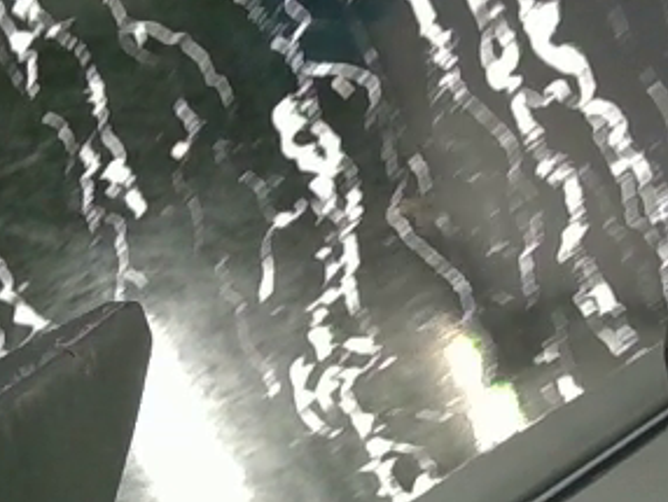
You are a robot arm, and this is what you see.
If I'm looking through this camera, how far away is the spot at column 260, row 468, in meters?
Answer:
~0.419 m
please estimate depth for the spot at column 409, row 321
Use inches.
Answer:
~18.0 in
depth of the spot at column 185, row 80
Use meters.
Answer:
~0.434 m
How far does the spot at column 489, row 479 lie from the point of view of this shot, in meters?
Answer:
~0.461 m
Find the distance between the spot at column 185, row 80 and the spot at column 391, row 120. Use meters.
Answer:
~0.107 m
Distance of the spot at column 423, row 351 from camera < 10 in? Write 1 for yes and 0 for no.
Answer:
0
